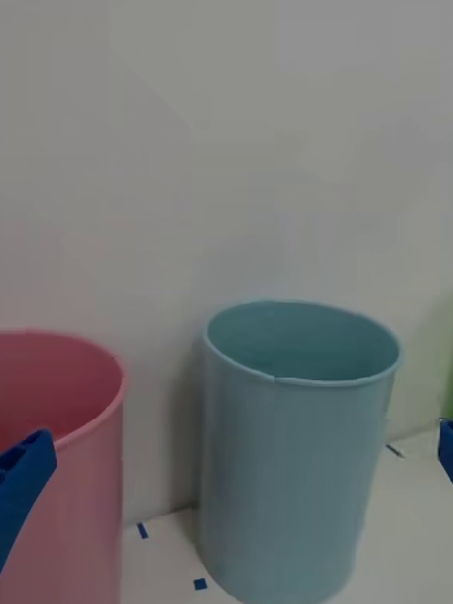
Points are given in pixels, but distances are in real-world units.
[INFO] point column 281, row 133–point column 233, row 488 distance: 303 millimeters
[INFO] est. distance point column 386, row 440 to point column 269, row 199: 379 millimeters
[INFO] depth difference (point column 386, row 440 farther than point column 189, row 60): 267 millimeters
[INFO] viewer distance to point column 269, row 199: 464 millimeters
